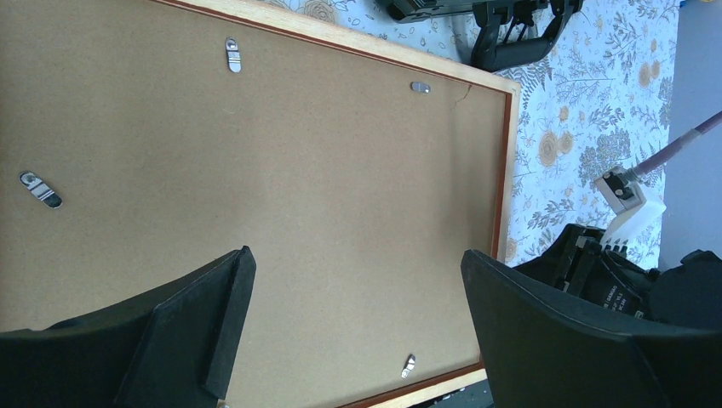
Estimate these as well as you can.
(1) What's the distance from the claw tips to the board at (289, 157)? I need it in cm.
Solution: Approximately 15.9 cm
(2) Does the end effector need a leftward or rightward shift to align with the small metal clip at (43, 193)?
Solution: Left
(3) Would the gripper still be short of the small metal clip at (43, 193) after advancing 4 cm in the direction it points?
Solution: Yep
